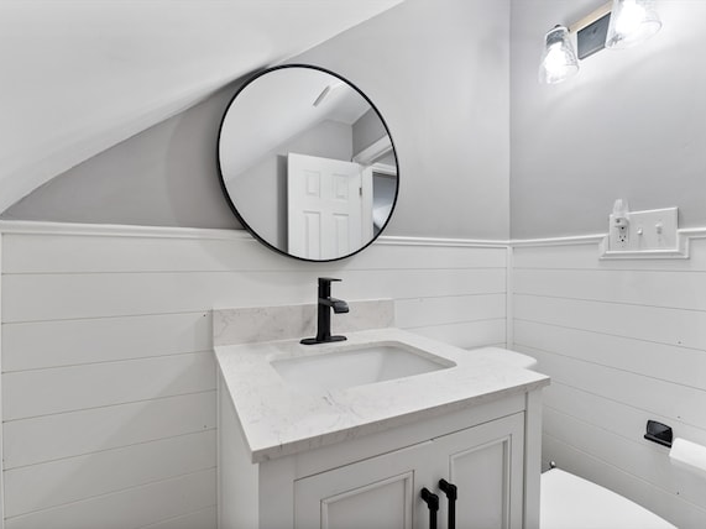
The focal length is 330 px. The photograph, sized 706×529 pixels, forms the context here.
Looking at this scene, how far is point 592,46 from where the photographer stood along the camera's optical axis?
122 centimetres

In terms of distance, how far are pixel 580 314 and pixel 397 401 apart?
1.01 m

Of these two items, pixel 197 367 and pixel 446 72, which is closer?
pixel 197 367

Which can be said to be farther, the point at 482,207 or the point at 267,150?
the point at 482,207

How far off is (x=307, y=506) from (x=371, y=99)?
1.21 meters

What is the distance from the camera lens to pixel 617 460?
1168 millimetres

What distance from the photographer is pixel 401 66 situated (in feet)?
4.18

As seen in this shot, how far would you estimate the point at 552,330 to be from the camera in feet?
4.51

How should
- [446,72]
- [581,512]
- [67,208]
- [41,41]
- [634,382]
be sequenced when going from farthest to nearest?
1. [446,72]
2. [634,382]
3. [581,512]
4. [67,208]
5. [41,41]

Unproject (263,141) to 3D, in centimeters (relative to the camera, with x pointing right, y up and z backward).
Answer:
(-27, 37, -101)

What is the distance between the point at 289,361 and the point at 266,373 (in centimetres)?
18

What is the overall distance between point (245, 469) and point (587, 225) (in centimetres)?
134

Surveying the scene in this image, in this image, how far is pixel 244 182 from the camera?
0.98 meters

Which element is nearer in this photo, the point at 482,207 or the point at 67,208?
the point at 67,208

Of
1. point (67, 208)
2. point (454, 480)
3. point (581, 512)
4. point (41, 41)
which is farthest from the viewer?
point (581, 512)

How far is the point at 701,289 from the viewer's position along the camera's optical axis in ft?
3.22

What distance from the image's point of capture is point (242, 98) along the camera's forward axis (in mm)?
975

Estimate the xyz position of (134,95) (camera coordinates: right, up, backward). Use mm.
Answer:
(-446, 343, -659)

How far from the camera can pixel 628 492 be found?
3.72 feet

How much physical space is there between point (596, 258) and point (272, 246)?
113 centimetres

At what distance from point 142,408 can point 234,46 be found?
936 mm

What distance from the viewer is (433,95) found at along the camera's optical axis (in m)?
1.35

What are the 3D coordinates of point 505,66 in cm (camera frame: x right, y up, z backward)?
(68, 90, -154)
